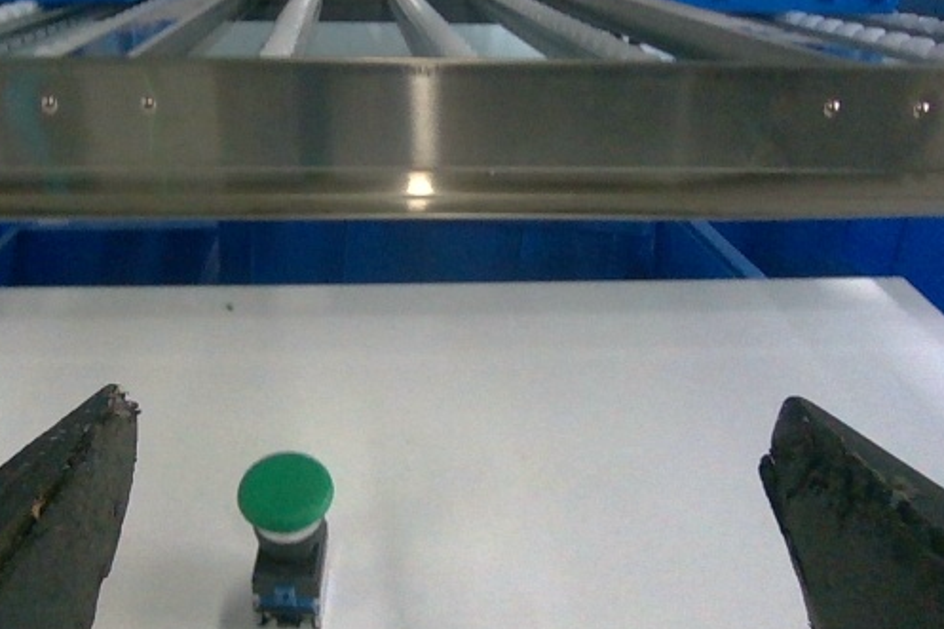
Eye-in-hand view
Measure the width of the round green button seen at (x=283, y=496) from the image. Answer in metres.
0.037 metres.
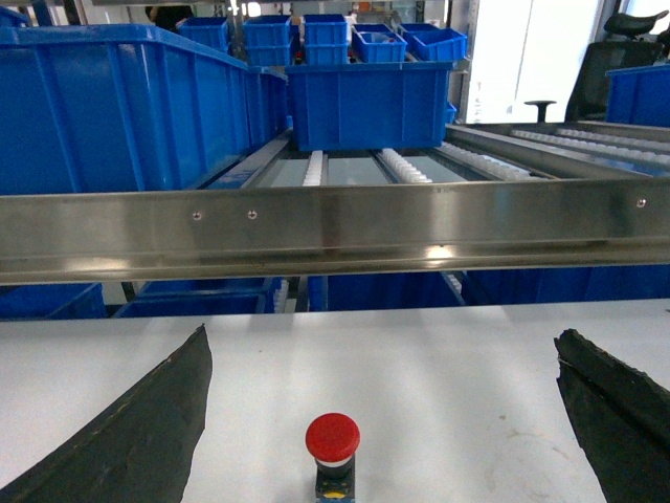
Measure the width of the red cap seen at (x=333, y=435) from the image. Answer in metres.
0.037 metres.
